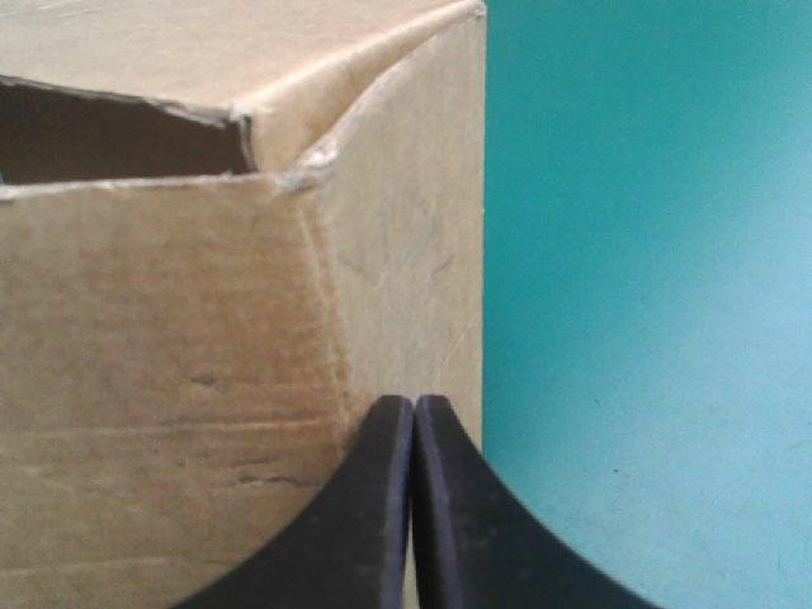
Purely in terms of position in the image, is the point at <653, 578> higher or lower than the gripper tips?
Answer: lower
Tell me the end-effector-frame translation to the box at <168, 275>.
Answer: 1.4 in to the left, 1.6 in up, 0.8 in back
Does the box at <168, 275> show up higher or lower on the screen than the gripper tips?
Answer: higher
